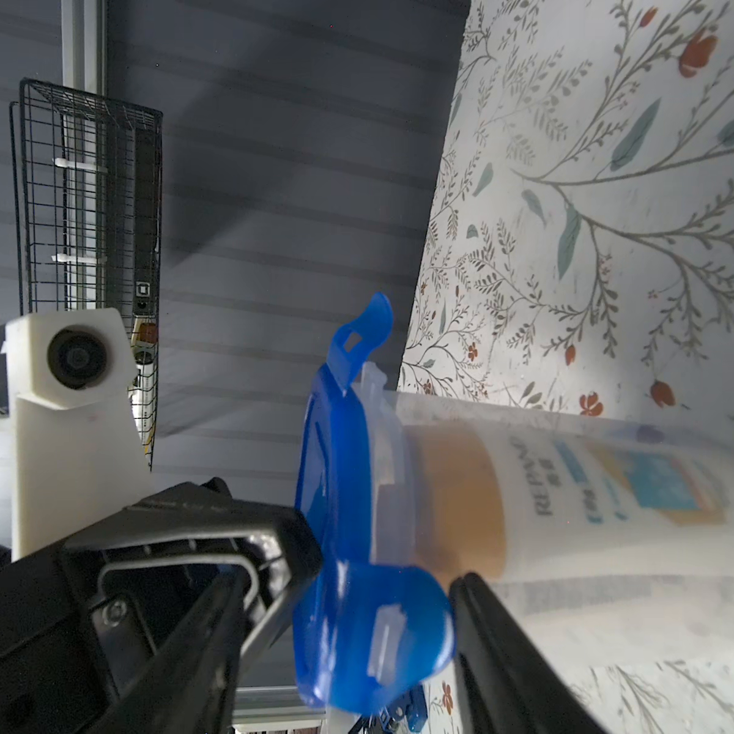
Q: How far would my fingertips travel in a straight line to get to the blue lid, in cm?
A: I'd put it at 1.0 cm.
